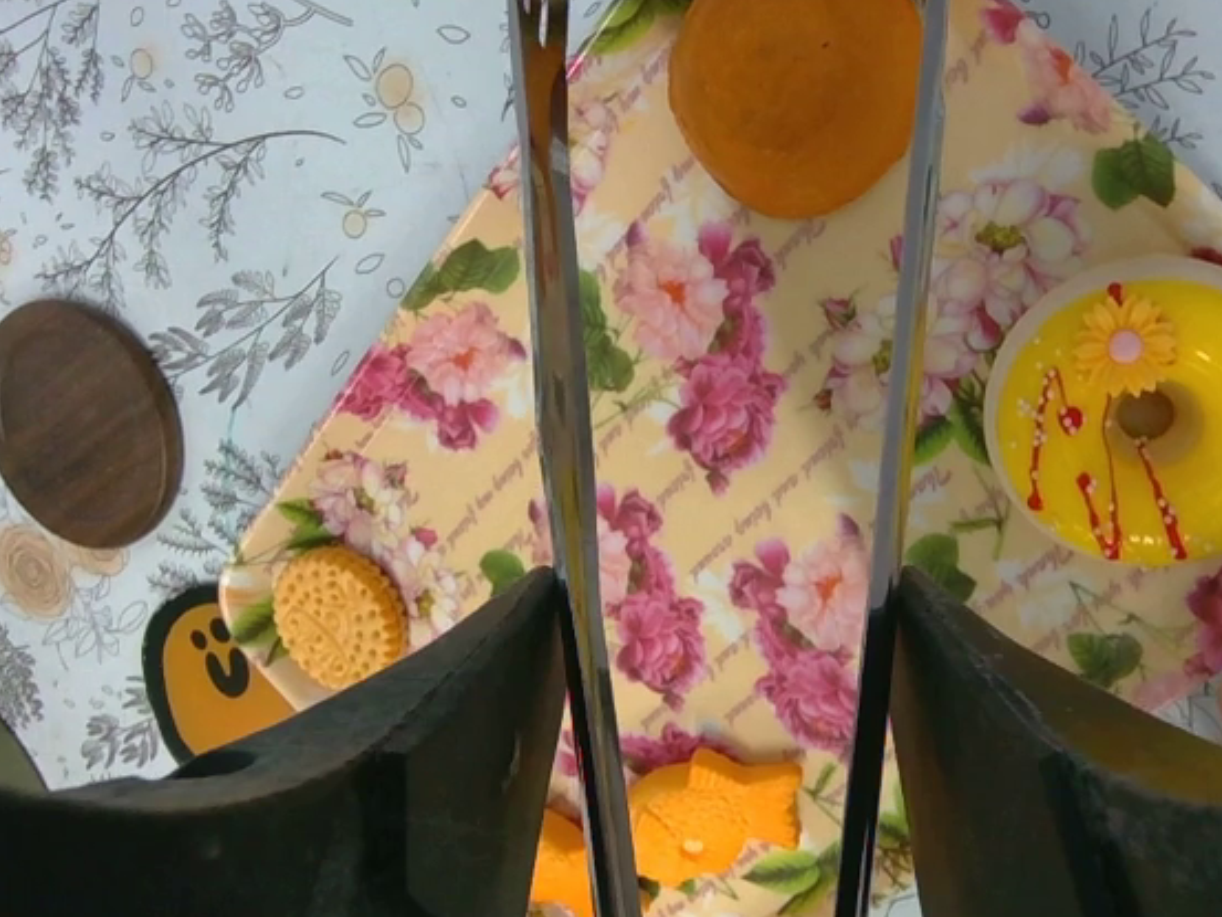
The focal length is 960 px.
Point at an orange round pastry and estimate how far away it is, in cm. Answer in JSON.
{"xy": [794, 67], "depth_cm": 20.5}
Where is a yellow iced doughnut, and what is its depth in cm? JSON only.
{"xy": [1154, 409], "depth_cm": 20.0}
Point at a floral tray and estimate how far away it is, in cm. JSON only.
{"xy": [734, 409], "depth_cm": 25.5}
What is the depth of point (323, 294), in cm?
29.4
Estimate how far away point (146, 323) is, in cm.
31.9
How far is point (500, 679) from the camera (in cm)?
10.4
